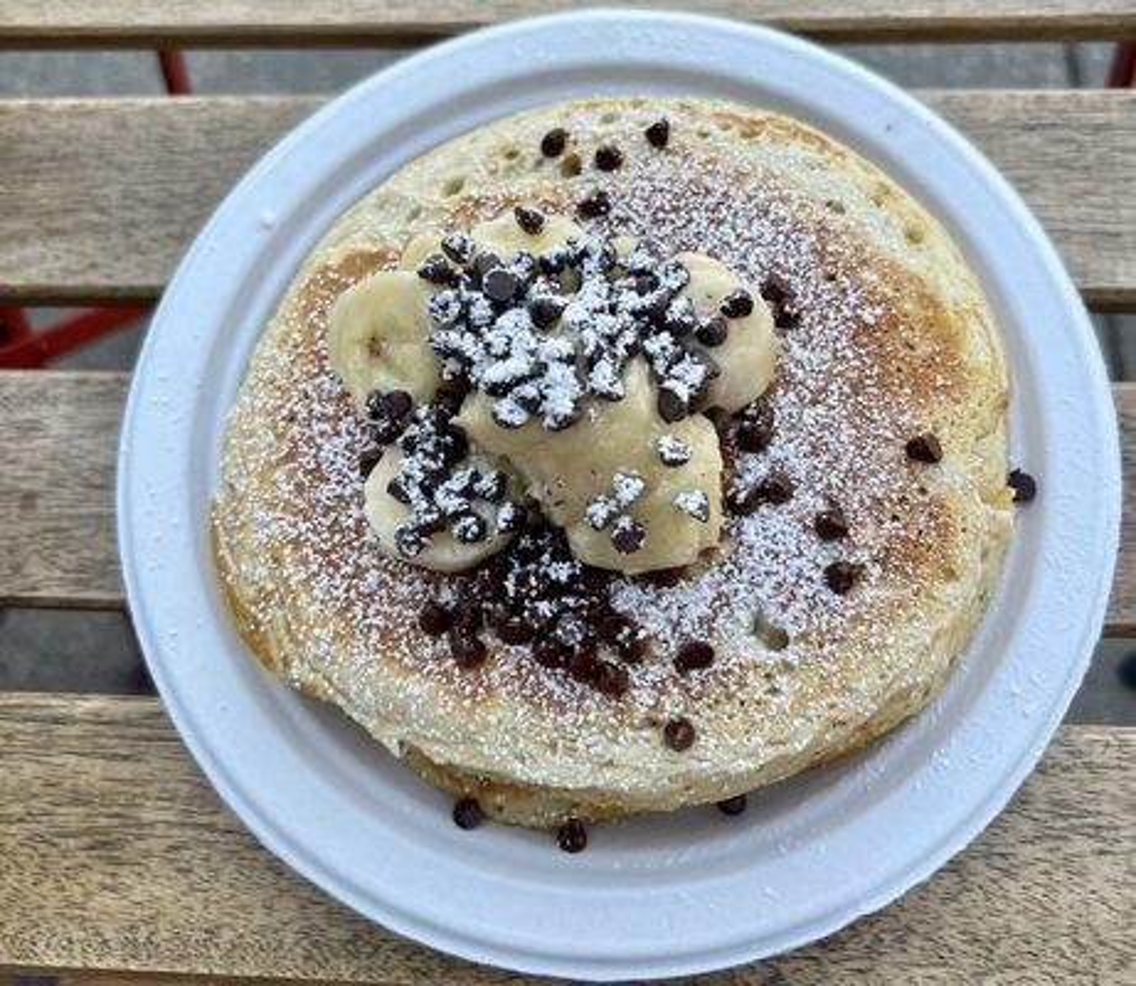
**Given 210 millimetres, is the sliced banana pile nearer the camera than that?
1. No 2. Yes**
1. No

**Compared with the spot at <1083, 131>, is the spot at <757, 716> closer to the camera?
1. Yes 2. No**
1. Yes

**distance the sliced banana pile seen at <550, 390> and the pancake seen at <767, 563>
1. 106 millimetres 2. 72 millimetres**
2. 72 millimetres

